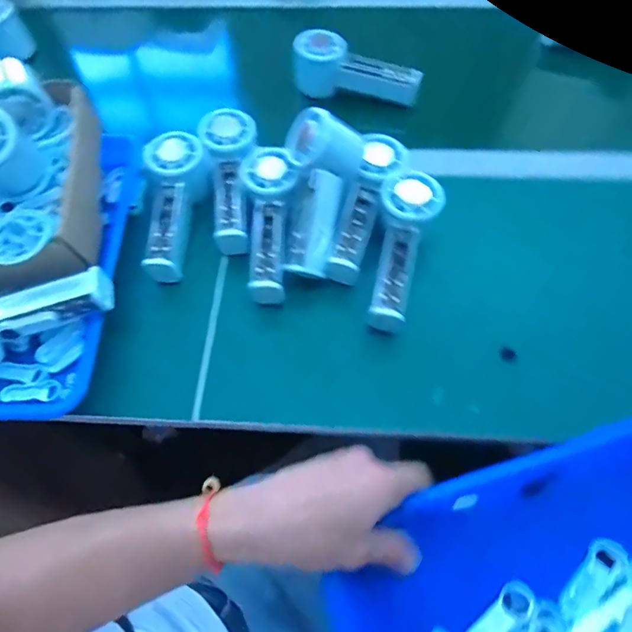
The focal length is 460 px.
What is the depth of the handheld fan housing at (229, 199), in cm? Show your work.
Edges: (223, 108), (245, 253)
True size ≈ 15.5 cm
Apparent size = √((245 - 223)² + (253 - 108)²) = 147 px
Distance from the camera = focal length × true size / apparent size = 460 × 15.5 / 147 = 48.5 cm
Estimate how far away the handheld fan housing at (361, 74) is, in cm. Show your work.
Edges: (292, 61), (423, 74)
True size ≈ 16.1 cm
Apparent size = √((423 - 292)² + (74 - 61)²) = 132 px
Distance from the camera = focal length × true size / apparent size = 460 × 16.1 / 132 = 56.1 cm
